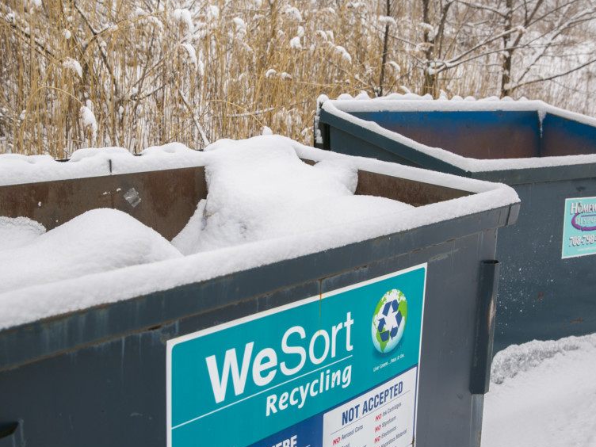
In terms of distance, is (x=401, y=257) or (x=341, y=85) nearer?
(x=401, y=257)

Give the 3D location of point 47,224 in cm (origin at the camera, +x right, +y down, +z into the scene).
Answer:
(-73, 0, 170)

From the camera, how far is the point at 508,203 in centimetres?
159

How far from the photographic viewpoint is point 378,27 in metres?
5.49

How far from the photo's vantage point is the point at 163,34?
3.73 m

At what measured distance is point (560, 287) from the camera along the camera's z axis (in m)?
2.54

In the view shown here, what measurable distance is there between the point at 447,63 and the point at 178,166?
4.48m

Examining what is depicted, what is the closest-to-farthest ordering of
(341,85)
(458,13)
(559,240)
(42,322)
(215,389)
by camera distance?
(42,322) < (215,389) < (559,240) < (341,85) < (458,13)

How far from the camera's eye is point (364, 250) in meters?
1.20

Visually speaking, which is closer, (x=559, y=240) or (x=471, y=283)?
(x=471, y=283)

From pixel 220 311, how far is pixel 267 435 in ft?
0.97

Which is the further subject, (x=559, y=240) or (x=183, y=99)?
(x=183, y=99)

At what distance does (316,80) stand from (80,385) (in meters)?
4.10

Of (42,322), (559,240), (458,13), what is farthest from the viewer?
(458,13)

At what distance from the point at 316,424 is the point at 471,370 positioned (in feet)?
1.91

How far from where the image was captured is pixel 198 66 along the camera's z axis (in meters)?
3.53

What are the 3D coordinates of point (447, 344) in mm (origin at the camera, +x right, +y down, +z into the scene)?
(375, 304, 1532)

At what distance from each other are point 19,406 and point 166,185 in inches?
47.5

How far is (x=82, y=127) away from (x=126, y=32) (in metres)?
0.68

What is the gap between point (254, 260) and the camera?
3.30ft

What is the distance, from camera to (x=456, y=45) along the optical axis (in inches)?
305

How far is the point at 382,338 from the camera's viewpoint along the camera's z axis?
133cm

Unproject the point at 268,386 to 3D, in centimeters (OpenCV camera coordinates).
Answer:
(-6, 30, 111)
